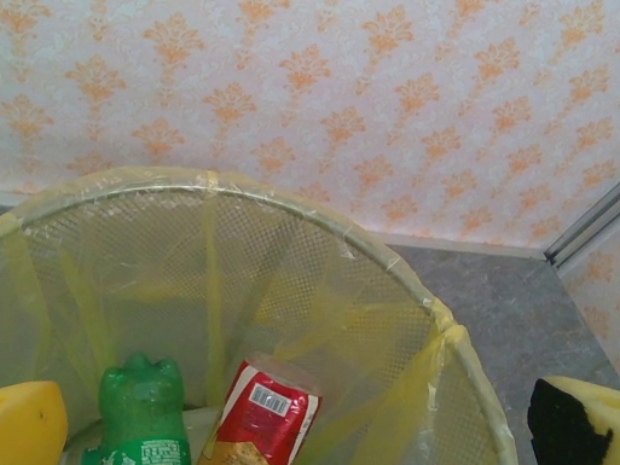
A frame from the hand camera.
### Point to the green bottle, then give the depth in millimeters.
[143, 439], 311 millimetres

### Give a pixel on any walls, and its distance along the optical axis in millimeters.
[270, 58], 503 millimetres

### Locate the bin with one point.
[209, 251]

### So how far away from us is pixel [293, 197] in this picture?
274 millimetres

